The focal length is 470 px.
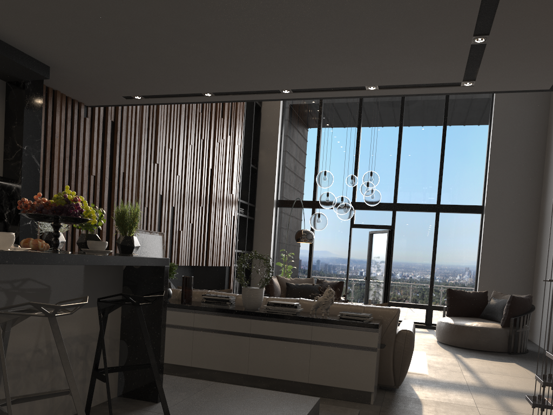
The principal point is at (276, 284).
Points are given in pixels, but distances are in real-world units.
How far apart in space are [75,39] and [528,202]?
8.33 meters

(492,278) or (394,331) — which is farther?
(492,278)

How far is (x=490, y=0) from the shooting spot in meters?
2.55

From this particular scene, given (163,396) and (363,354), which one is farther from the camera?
(363,354)

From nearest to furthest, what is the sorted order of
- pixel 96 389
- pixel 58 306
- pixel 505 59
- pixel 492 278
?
1. pixel 58 306
2. pixel 96 389
3. pixel 505 59
4. pixel 492 278

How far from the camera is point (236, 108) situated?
339 inches

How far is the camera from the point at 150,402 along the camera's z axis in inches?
117

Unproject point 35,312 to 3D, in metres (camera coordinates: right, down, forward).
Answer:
(-1.03, 0.12, 2.02)

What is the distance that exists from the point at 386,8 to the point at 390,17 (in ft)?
0.33

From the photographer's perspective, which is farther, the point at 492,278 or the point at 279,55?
the point at 492,278

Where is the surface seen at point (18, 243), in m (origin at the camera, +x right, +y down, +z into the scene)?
(-2.20, -0.35, 4.04)

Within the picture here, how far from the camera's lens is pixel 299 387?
167 inches

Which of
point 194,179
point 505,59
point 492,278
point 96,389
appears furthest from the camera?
point 492,278

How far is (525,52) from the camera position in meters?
3.10

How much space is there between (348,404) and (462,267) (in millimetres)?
6499

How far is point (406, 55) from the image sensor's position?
325cm

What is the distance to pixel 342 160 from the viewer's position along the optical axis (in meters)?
10.2

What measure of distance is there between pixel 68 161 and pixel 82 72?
39.6 inches

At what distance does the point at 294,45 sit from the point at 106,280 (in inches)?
78.8

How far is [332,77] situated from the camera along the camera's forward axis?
12.2 ft

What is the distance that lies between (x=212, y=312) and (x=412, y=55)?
2.67 metres

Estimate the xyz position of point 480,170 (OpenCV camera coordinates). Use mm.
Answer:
(4063, -2265, 9396)

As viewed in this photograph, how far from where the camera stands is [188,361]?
4.54 m
